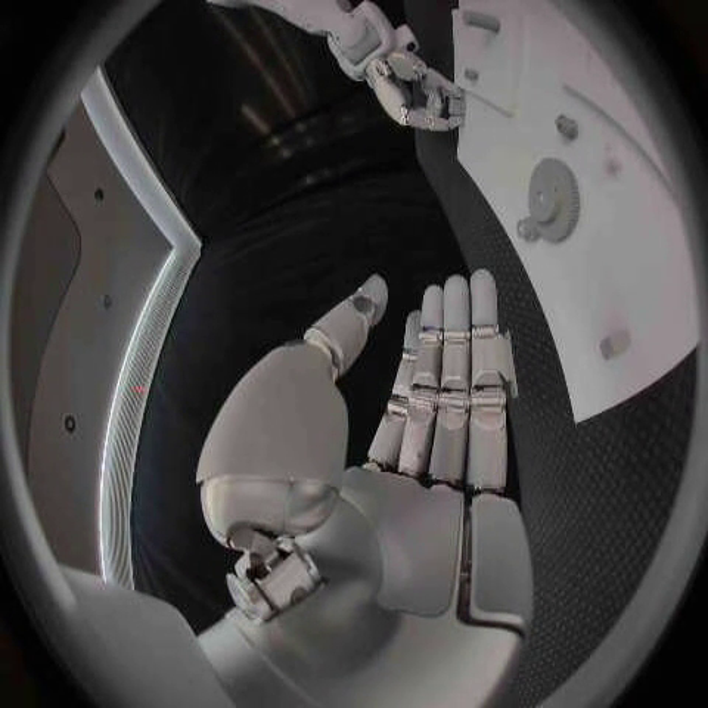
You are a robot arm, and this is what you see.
I want to know how far the spot at pixel 236,176 is from the camera. Answer in millimetres.
883

What's the depth of the spot at pixel 248,239 in this frame (millimetres)?
1084

How far away from the viewer does the spot at pixel 356,201 sit (millimetres)?
925

What's the distance from my viewpoint to the spot at pixel 241,154 (millimetres)?
783

From the spot at pixel 356,201, how far is the spot at pixel 326,195 (millimetres)?
226

Now determine: the spot at pixel 285,214 or the spot at pixel 370,235, which is farther from the camera?
spot at pixel 285,214

Find the distance between the spot at pixel 326,195 and the camera. Answer in millimetres.
1018

